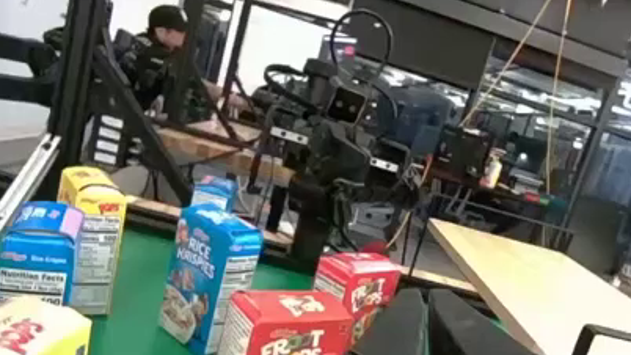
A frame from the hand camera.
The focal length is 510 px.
Which direction in the image, down or up, should the red box near (286, 332) be moved toward the yellow cereal box near (87, 190)? up
Along the camera's axes, how far is it from the laid box near (38, 247) to the red box near (286, 332) in each of left/right, up/down and forward/back? Report lengths in cm. Positive means left and down and forward. (-16.4, 6.1, 2.0)
Which way, left or right, should the yellow cereal box near (87, 190) be dragged across the image to reach the red box near (286, 332)? right
